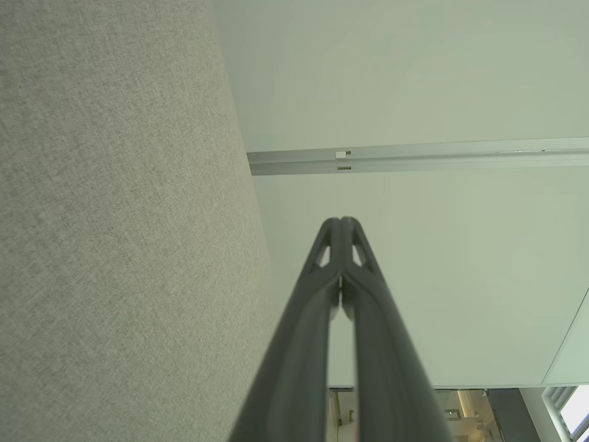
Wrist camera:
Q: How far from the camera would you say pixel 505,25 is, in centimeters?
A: Roughly 46.6 cm.
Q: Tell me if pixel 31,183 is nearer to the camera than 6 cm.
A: no
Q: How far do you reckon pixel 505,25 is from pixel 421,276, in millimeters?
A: Estimated: 604 mm.
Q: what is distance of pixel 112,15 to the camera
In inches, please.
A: Roughly 7.1 in from the viewpoint.
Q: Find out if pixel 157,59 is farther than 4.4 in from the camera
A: yes
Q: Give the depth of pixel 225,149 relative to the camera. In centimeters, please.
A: 33.1 cm, roughly.
